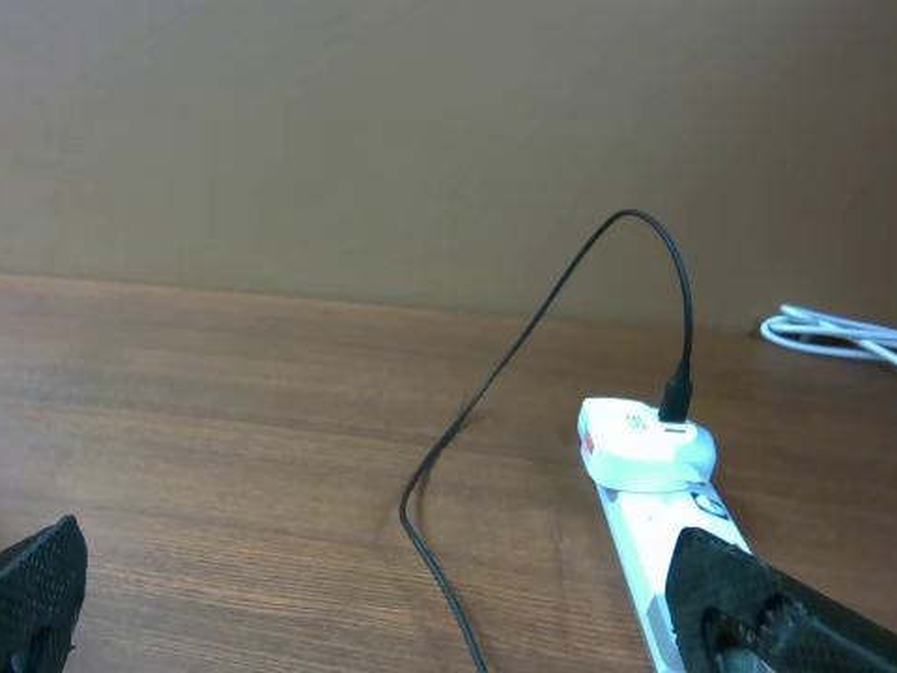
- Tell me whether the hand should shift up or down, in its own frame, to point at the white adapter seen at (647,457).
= down
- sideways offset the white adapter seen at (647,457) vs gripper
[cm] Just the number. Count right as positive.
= 14.8
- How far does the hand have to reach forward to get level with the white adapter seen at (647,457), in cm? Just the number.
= 20.5
